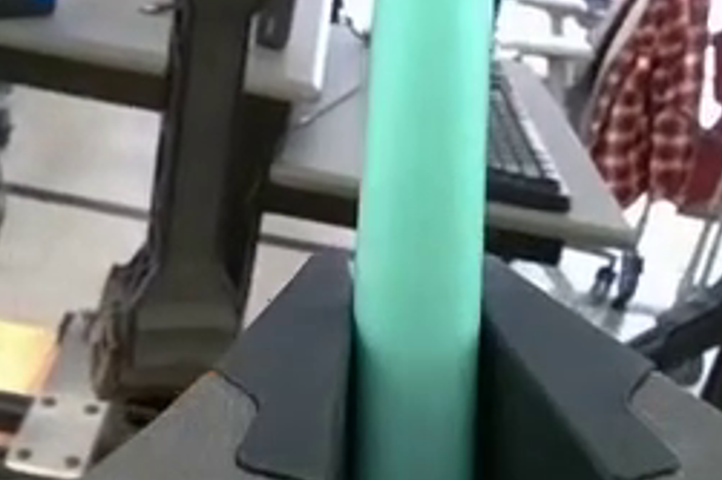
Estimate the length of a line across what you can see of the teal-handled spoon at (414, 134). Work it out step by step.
Physical size ≈ 1.1 cm
Endpoints: (368, 134), (488, 135)
Size in pixels = √((488 - 368)² + (135 - 134)²) = 120 px
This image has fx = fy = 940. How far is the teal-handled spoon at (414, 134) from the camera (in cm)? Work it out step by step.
Distance = focal length · physical size / size in pixels = 940 · 1.1 / 120 = 8.6 cm
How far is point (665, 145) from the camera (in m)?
2.544
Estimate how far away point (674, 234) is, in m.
2.785
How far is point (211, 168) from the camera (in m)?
0.547
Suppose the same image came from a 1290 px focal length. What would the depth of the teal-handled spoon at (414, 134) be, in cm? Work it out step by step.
Distance = focal length · physical size / size in pixels = 1290 · 1.1 / 120 = 11.8 cm
